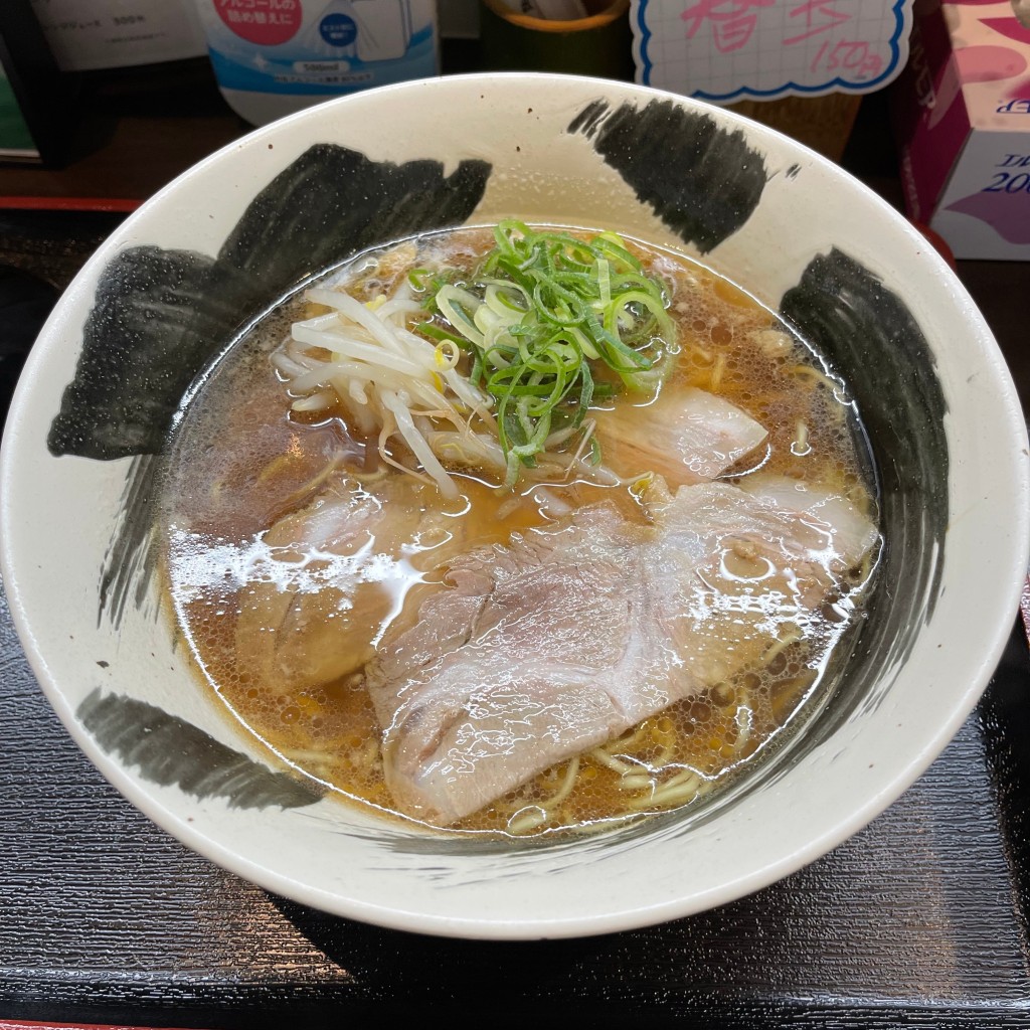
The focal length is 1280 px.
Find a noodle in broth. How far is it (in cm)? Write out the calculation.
Position in the image: (395, 568)
Endpoints: (169, 543), (869, 548)
Span in the image = √((869 - 169)² + (548 - 543)²) = 700 px
Real span ≈ 15.3 cm
Depth = focal length × real span / span in the image = 1280 × 15.3 / 700 = 28.0 cm
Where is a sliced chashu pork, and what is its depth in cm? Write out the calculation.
Position in the image: (588, 636)
Endpoints: (386, 738), (852, 508)
Span in the image = √((852 - 386)² + (738 - 508)²) = 520 px
Real span ≈ 10.7 cm
Depth = focal length × real span / span in the image = 1280 × 10.7 / 520 = 26.3 cm
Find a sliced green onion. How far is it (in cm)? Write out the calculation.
Position in the image: (551, 331)
Endpoints: (419, 331), (671, 318)
Span in the image = √((671 - 419)² + (331 - 318)²) = 252 px
Real span ≈ 5.7 cm
Depth = focal length × real span / span in the image = 1280 × 5.7 / 252 = 29.0 cm
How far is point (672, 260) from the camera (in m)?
0.314
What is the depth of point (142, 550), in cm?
27.1
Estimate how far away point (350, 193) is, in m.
0.308
